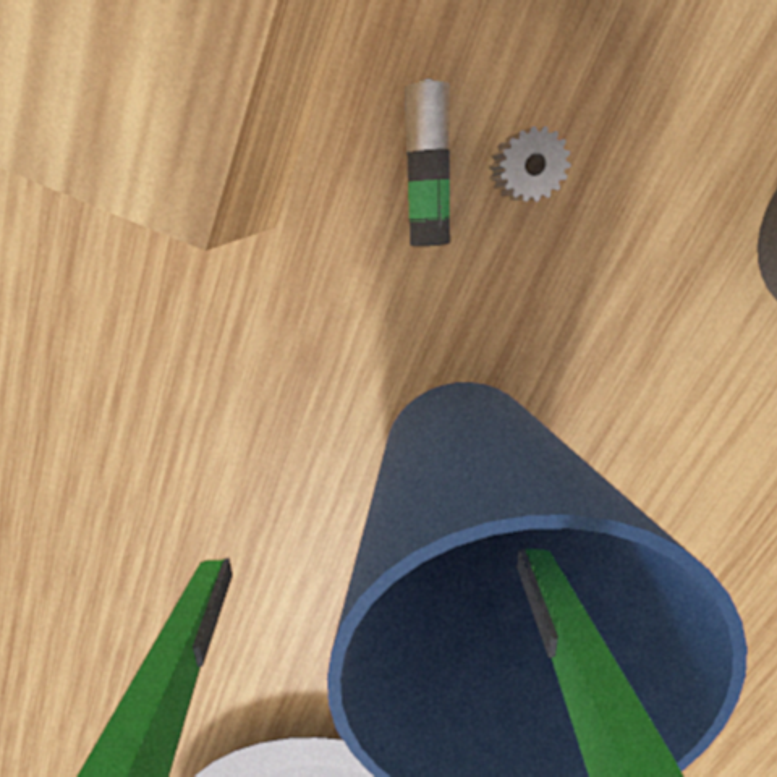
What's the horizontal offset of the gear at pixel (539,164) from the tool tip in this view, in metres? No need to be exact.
0.05 metres to the right.
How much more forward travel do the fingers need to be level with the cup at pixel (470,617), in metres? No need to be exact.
About 0.04 metres along the axis.
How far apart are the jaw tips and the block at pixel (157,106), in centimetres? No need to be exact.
Distance is 11 centimetres.
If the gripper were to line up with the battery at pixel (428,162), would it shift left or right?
Looks like right.
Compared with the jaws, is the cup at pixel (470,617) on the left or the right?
Right, that's it.
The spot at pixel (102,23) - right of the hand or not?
No.
